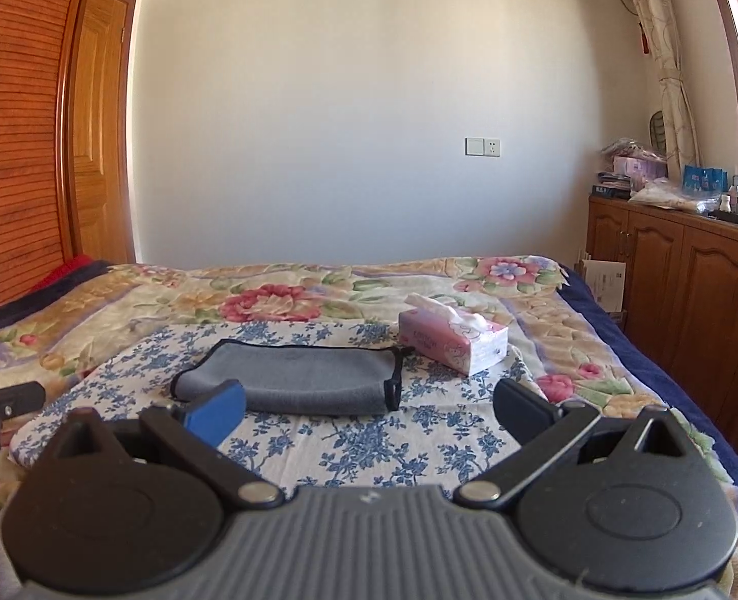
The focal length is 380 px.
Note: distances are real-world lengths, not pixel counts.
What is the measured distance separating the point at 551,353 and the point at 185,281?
985mm

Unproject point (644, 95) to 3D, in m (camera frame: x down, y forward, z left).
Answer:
(-1.108, 1.415, -1.505)

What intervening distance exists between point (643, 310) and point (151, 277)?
178.6cm

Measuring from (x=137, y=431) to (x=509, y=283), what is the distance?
3.225 feet

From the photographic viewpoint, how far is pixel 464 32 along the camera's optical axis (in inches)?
57.23

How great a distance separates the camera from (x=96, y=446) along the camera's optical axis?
0.209ft

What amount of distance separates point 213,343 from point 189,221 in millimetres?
1518

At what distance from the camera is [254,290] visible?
96.9 cm

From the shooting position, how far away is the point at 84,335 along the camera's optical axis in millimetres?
651

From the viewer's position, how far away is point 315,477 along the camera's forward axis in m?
0.329

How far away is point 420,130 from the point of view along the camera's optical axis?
164.3 cm

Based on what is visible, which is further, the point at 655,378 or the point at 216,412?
the point at 655,378

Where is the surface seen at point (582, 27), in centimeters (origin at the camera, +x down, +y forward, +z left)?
(-143.0, 134.8, -112.1)

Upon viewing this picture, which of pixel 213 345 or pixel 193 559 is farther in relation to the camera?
pixel 213 345

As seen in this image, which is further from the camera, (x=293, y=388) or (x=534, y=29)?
(x=534, y=29)

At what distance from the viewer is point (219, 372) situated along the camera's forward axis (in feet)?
1.666

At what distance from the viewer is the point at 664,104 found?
3.665 ft

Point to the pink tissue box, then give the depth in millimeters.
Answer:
[452, 341], 515 millimeters
